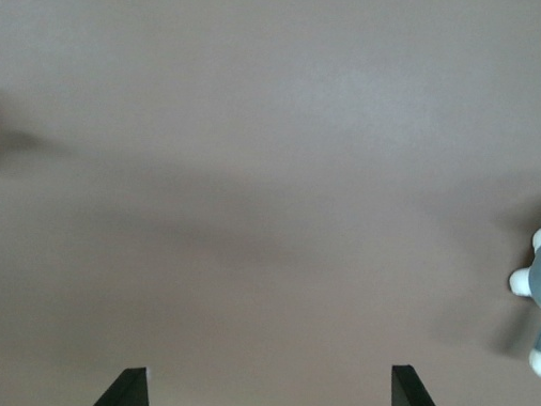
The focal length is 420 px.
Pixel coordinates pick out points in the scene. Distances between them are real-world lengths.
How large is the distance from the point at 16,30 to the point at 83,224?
11.07 inches

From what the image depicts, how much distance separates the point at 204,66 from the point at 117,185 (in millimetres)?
215

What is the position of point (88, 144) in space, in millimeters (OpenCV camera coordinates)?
(-263, -84, 619)

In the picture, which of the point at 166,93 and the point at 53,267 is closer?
the point at 166,93

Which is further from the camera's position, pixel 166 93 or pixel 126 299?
pixel 126 299

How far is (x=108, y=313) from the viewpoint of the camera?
663 mm

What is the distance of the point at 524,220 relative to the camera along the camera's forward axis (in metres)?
0.596

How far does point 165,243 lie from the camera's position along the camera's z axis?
63.7cm

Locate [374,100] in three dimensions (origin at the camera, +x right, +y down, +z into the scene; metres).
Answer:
(0.147, -0.144, 0.582)

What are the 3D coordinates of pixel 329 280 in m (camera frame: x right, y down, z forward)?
(0.092, 0.120, 0.631)

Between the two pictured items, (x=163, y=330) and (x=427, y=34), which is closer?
(x=427, y=34)

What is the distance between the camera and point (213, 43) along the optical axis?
58.4 centimetres

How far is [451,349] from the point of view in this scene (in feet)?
2.090

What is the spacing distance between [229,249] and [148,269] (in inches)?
5.15

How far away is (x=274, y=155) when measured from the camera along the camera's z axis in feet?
1.982

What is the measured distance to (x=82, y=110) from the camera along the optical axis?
61.1 cm

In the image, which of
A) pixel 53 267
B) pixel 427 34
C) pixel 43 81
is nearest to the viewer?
pixel 427 34

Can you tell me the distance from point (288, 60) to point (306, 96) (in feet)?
0.180

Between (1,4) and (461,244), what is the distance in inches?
28.79

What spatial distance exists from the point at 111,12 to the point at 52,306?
1.473 ft

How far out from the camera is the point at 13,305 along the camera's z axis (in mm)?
670

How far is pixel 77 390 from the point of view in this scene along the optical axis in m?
0.690

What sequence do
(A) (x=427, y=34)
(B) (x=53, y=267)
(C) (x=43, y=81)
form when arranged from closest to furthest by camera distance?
(A) (x=427, y=34) < (C) (x=43, y=81) < (B) (x=53, y=267)
